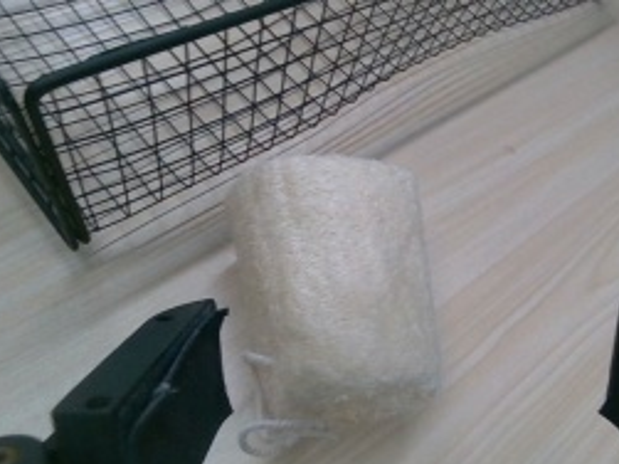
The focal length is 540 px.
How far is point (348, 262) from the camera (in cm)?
15.3
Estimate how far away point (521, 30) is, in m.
0.326
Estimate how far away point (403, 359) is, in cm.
14.9
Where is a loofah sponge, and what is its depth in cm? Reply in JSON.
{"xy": [326, 220], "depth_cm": 15.6}
